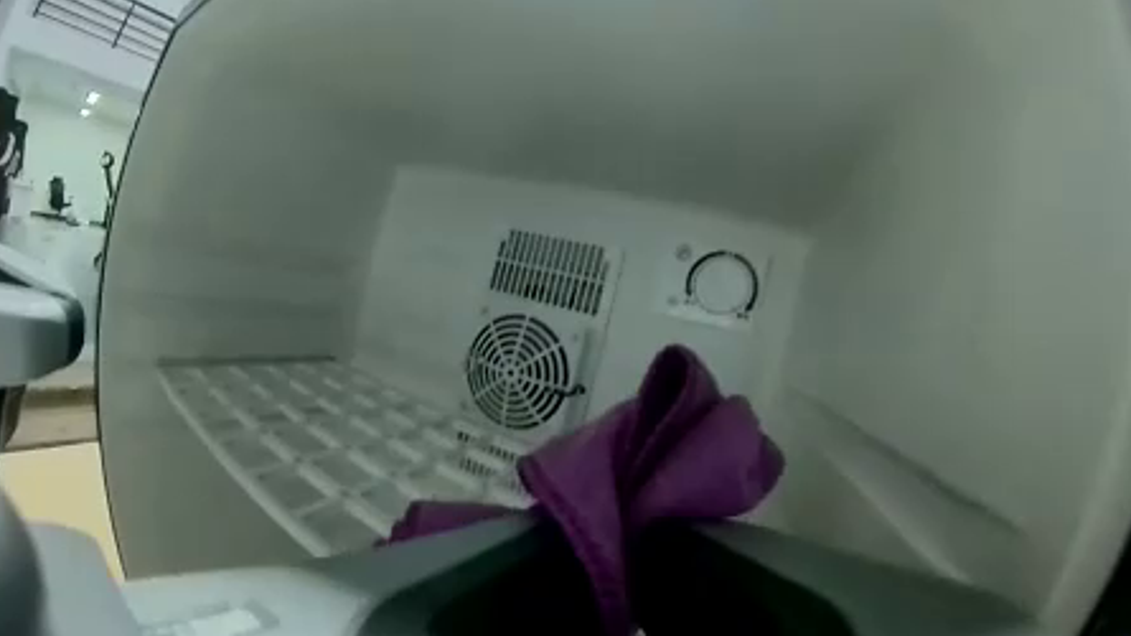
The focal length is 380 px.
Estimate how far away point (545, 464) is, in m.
0.095
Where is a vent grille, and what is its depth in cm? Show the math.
Location: (550, 270)
Edges: (543, 304), (558, 238)
Span in the image = √((558 - 543)² + (304 - 238)²) = 68 px
True span ≈ 4.8 cm
Depth = focal length · true span / span in the image = 380 · 4.8 / 68 = 26.8 cm
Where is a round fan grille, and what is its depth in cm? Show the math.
Location: (522, 382)
Edges: (518, 314), (518, 428)
Span in the image = 428 - 314 = 114 px
True span ≈ 8.0 cm
Depth = focal length · true span / span in the image = 380 · 8.0 / 114 = 26.7 cm
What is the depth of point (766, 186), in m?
0.185
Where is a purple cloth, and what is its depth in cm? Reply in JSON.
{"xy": [679, 451], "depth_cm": 9.6}
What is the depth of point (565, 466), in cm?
9.5
